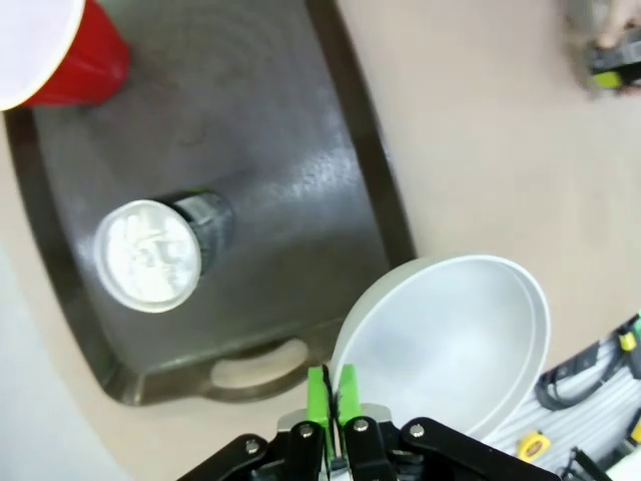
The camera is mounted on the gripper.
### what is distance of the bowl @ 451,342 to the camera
17.0 centimeters

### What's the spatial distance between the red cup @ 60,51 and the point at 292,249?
21.5 centimeters

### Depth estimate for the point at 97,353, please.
27.5 centimeters

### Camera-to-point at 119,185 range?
25.5 centimeters

